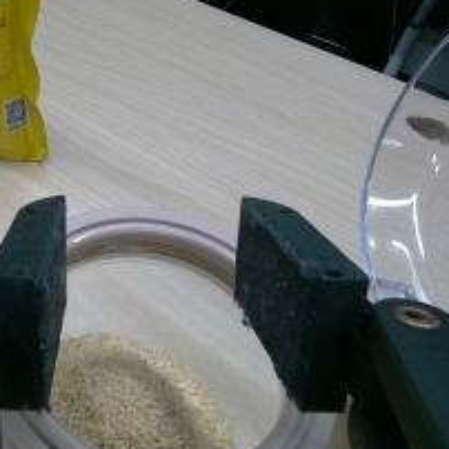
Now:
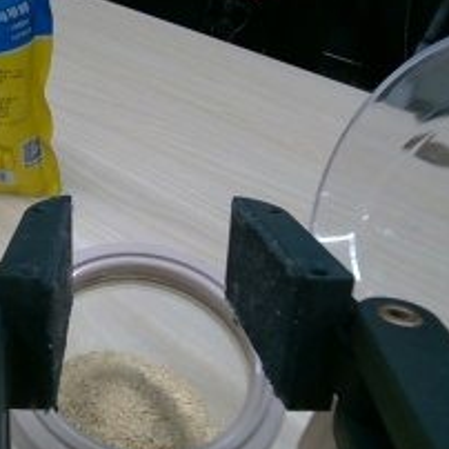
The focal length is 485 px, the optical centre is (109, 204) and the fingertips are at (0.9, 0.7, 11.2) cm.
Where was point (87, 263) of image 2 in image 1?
[84, 231]
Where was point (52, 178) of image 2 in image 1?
[38, 142]
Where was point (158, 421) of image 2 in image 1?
[165, 416]
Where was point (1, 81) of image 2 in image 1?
out of view
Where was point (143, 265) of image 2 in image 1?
[145, 233]
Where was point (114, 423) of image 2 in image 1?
[114, 420]
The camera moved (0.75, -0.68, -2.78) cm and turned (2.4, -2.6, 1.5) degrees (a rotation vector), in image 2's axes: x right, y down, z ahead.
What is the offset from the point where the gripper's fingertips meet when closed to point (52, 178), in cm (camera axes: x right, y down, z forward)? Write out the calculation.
Match in image 1: (38, 142)
Lens distortion: small
Without the rotation = (38, 142) rotated by (-2.4, 2.6, -1.5) degrees = (59, 164)
Parallax in y = 164 - 178 = -14 px
Pixels from centre = 164 - 204 = -40 px
Depth = (focal length * move down - pixels from centre * move ahead) / parallax = (485 * (-0.68) - (-40) * (-2.78)) / (-14) = (-329.8 - 111.2) / (-14) = -441 / (-14) = 31.5 cm
Right of the camera = (x - centre x) * depth / focal length = (52 - 109) * 31.5 / 485 = -3.7 cm
Down from the camera = (y - centre y) * depth / focal length = (178 - 204) * 31.5 / 485 = -1.7 cm
From the fingertips = (right, down, depth) - fingertips = (-3.7, -1.7, 31.5) - (0.9, 0.7, 11.2) = (-4.6, -2.4, 20.3) cm
Between the fingers? no
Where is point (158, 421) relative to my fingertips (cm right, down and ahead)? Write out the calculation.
Match in image 1: (165, 416)
Lens distortion: small
Without the rotation = (165, 416) rotated by (-2.4, 2.6, -1.5) degrees = (195, 440)
Parallax in x = 195 - 158 = 37 px
Pixels from centre = 195 - 109 = 86 px
Depth = (focal length * move right - pixels from centre * move ahead) / parallax = (485 * 0.75 - 86 * (-2.78)) / 37 = (363.75 - (-239.08)) / 37 = 602.83 / 37 = 16.3 cm
Right of the camera = (x - centre x) * depth / focal length = (158 - 109) * 16.3 / 485 = 1.6 cm
Down from the camera = (y - centre y) * depth / focal length = (421 - 204) * 16.3 / 485 = 7.3 cm
From the fingertips = (right, down, depth) - fingertips = (1.6, 7.3, 16.3) - (0.9, 0.7, 11.2) = (0.7, 6.6, 5.1) cm
Between the fingers? no
